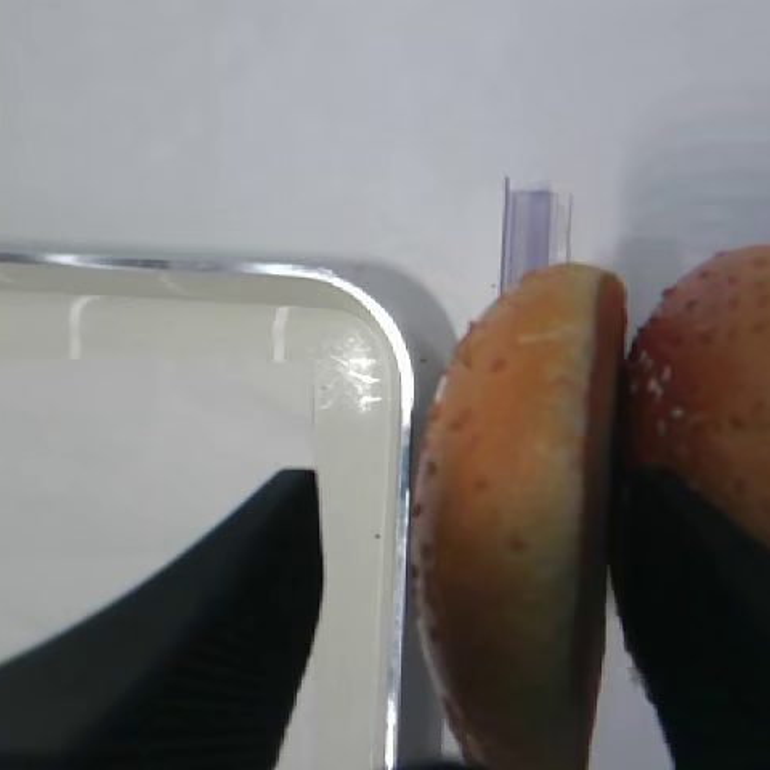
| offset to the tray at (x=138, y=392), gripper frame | 3.7 inches to the left; 0.8 inches down; 3.8 inches forward |
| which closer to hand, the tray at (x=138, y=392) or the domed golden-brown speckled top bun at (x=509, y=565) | domed golden-brown speckled top bun |
